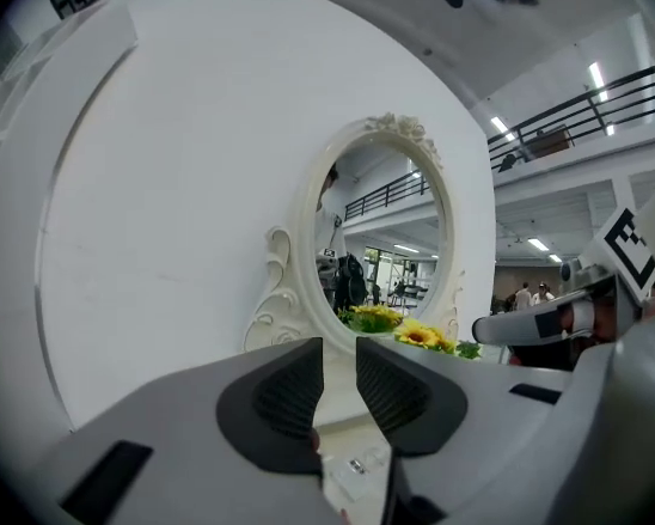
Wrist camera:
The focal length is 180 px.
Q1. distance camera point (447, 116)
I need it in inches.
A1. 22.0 in

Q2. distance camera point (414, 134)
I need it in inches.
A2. 17.2 in

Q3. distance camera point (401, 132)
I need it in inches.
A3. 16.9 in

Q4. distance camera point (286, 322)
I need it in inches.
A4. 14.7 in

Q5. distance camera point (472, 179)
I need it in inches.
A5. 23.9 in

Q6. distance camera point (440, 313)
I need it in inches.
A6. 19.9 in

